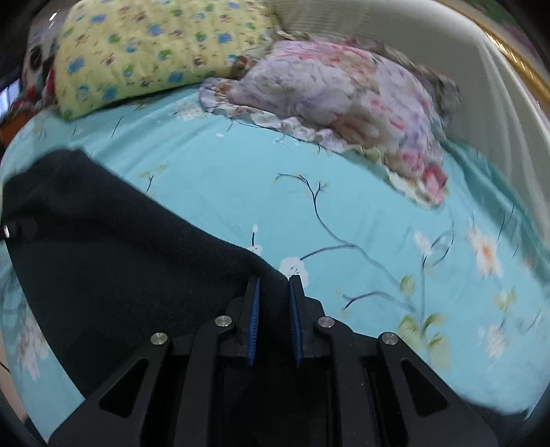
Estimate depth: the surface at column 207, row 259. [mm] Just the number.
125
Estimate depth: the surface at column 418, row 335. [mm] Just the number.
129
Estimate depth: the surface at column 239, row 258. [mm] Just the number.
128
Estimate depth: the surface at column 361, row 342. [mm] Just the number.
64
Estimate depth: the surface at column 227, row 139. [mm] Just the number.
268
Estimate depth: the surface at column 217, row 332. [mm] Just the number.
68
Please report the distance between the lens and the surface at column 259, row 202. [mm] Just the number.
201
